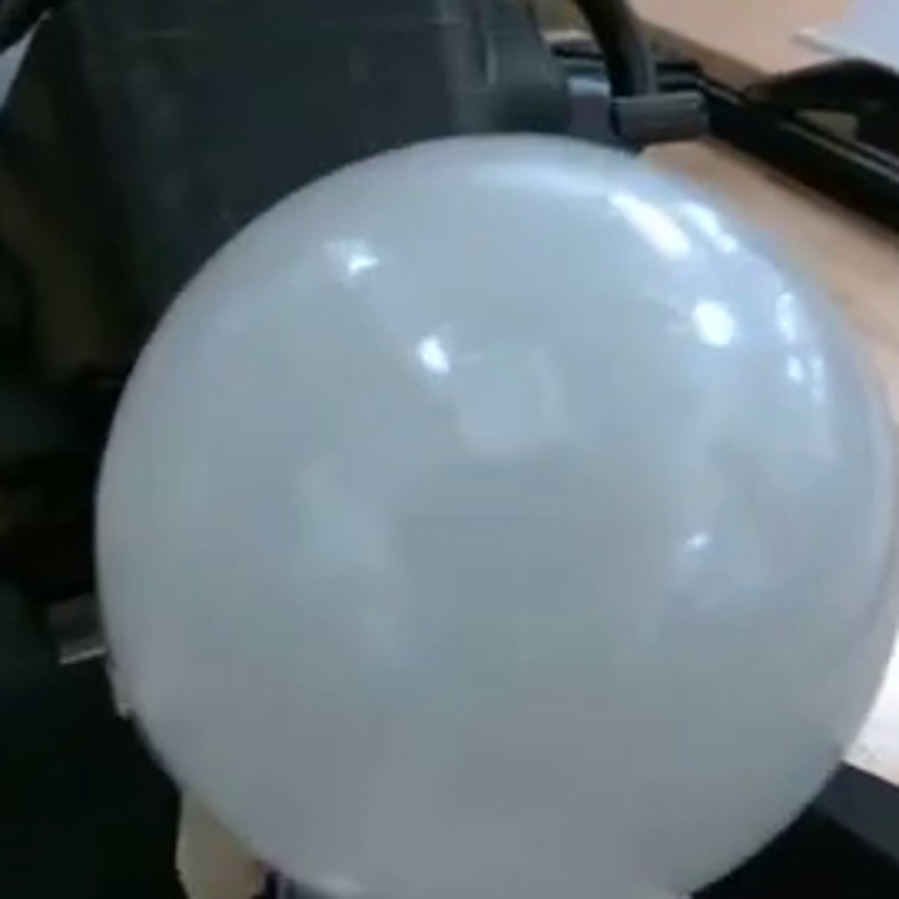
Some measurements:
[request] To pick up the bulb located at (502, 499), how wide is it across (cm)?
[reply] 5.0 cm
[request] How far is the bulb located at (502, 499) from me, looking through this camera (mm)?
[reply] 60 mm
